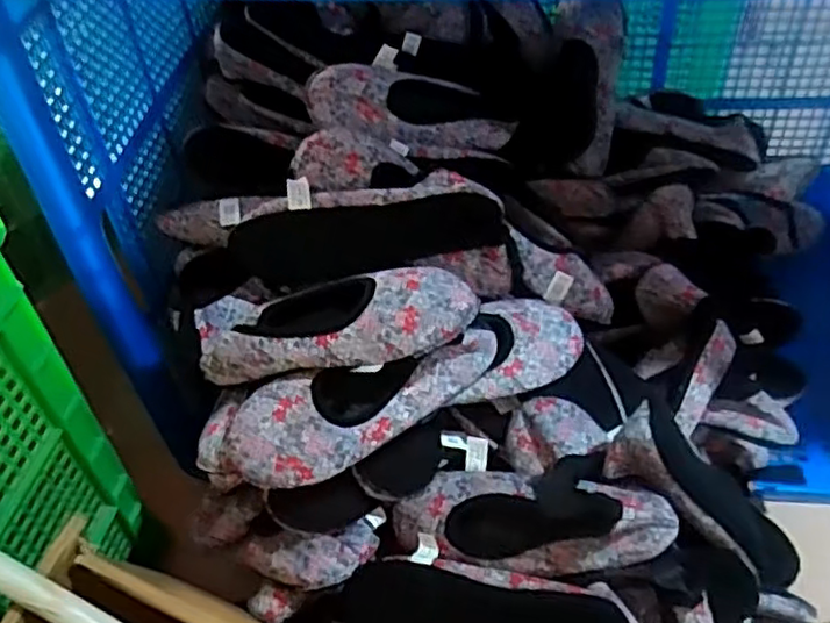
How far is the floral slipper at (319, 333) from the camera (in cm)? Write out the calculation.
Opposite edges: (200, 347), (480, 301)
Physical size across the view ≈ 25.2 cm
Size in the image = √((480 - 200)² + (347 - 301)²) = 284 px
Focal length ≈ 770 px
Depth = focal length · physical size / size in the image = 770 · 25.2 / 284 = 68.3 cm
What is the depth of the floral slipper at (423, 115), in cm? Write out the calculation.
Opposite edges: (306, 86), (515, 130)
Physical size across the view ≈ 24.1 cm
Size in the image = √((515 - 306)² + (130 - 86)²) = 214 px
Depth = focal length · physical size / size in the image = 770 · 24.1 / 214 = 86.7 cm
